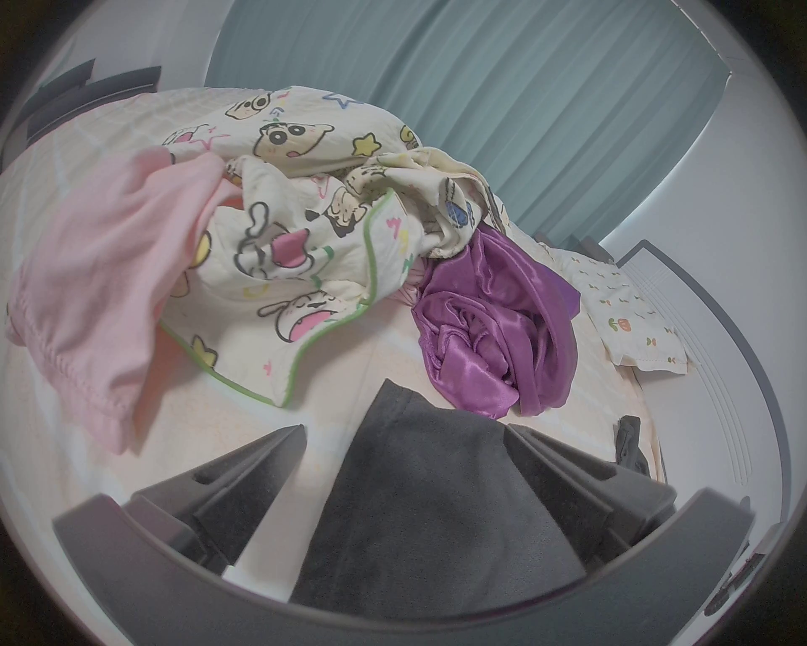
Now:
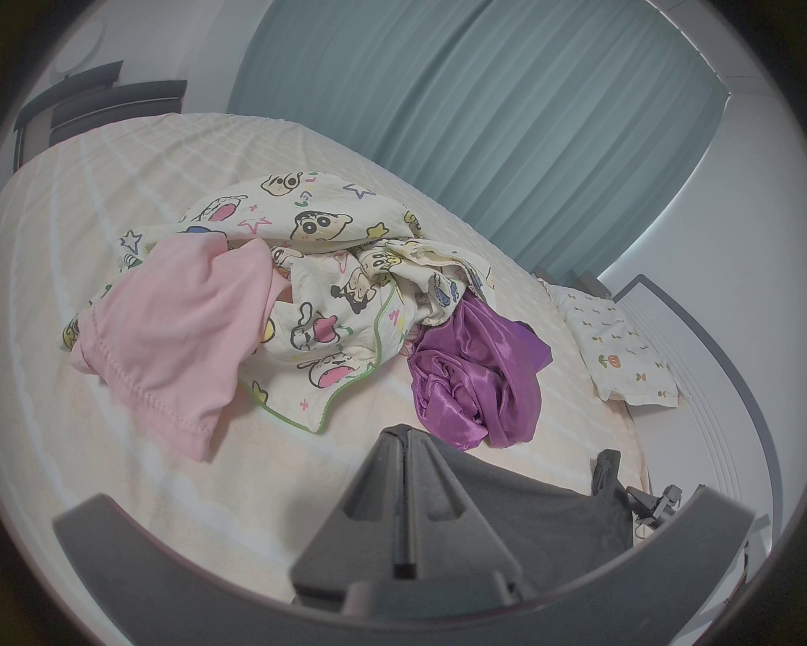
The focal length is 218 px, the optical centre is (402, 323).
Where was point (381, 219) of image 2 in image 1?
[371, 130]
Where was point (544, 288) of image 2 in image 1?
[547, 251]
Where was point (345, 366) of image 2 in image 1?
[325, 310]
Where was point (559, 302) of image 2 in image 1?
[563, 265]
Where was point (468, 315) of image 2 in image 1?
[489, 245]
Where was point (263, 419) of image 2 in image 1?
[210, 391]
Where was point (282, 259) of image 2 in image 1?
[235, 164]
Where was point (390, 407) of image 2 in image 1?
[392, 369]
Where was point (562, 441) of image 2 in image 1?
[585, 407]
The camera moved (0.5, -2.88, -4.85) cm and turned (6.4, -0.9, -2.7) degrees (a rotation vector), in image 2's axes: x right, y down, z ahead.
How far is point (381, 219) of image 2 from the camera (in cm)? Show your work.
In image 1: (371, 130)
Lens distortion: too large to triangulate
Depth ~ 18.4 cm
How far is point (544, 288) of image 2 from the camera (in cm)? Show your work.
In image 1: (547, 251)
Lens distortion: too large to triangulate
Depth ~ 93.5 cm
